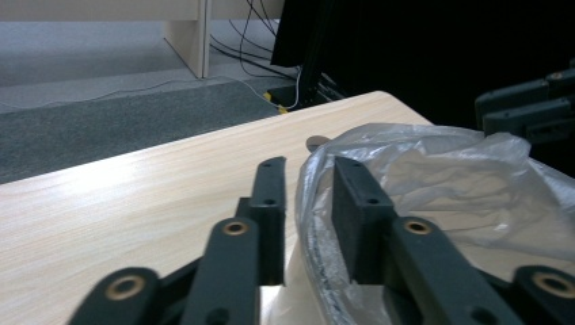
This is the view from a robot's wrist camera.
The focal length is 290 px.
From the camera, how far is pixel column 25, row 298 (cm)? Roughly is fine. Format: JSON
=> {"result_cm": 21}
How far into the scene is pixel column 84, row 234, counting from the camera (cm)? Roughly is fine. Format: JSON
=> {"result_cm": 26}
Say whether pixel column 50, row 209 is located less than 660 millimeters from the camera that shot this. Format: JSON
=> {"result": true}
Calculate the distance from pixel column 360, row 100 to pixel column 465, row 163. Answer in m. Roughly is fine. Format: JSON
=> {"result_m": 0.40}
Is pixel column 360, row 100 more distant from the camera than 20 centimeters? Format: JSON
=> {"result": true}
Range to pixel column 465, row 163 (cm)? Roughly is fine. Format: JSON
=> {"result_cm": 16}
